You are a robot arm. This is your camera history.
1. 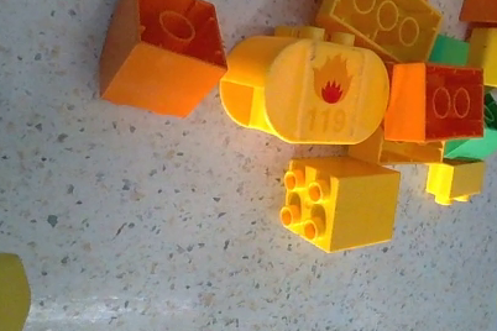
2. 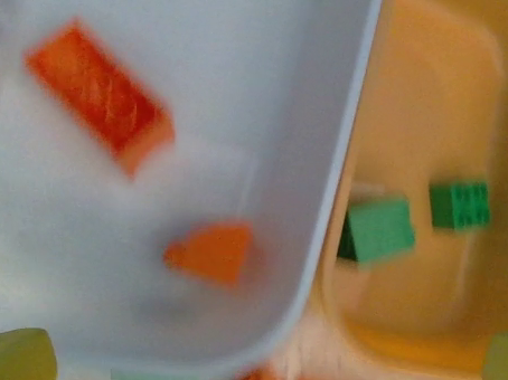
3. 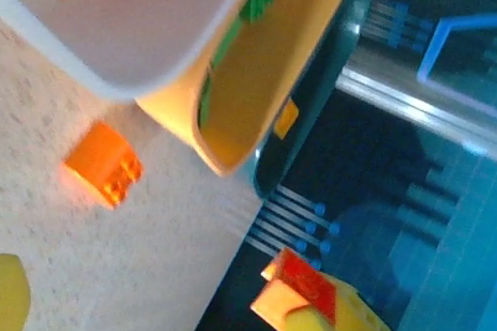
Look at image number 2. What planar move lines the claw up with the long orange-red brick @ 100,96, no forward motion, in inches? Needs 2.9 inches left and 1.0 inches up to point at the long orange-red brick @ 100,96.
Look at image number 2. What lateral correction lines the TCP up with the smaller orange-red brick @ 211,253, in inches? 1.0 inches left, approximately.
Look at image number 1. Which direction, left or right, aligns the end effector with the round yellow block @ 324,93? Right, as far as I can tell.
